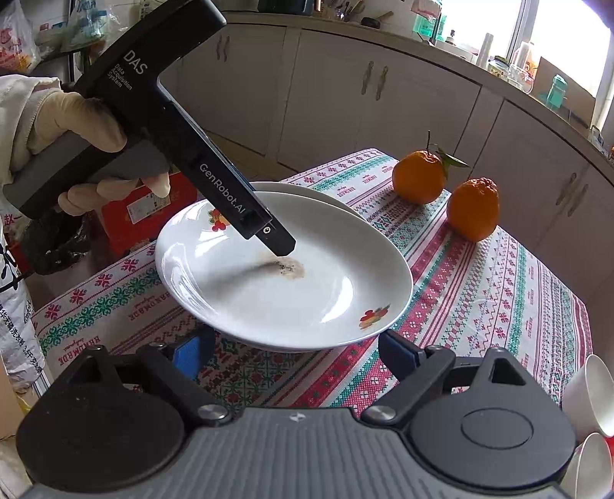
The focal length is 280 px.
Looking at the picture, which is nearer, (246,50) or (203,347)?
(203,347)

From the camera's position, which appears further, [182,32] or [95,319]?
[95,319]

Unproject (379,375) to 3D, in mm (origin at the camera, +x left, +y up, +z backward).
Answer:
(-63, -86, -203)

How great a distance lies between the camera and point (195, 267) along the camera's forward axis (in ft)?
0.552

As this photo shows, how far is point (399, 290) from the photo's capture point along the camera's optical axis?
0.534 ft

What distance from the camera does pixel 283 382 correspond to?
0.187m

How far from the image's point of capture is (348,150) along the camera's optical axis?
111.1cm

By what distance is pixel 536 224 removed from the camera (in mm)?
762

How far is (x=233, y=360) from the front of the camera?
0.191 m

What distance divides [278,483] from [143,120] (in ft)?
0.513

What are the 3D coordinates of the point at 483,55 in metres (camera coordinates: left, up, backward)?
(-0.849, 0.947, -0.828)

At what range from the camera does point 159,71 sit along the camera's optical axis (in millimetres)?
108

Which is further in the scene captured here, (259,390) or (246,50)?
(246,50)

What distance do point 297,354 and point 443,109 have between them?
97.8 centimetres

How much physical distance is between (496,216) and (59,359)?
50.1cm

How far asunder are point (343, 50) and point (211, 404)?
118.5 centimetres

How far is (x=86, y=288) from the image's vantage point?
0.197 meters

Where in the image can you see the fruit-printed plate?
[292, 269]
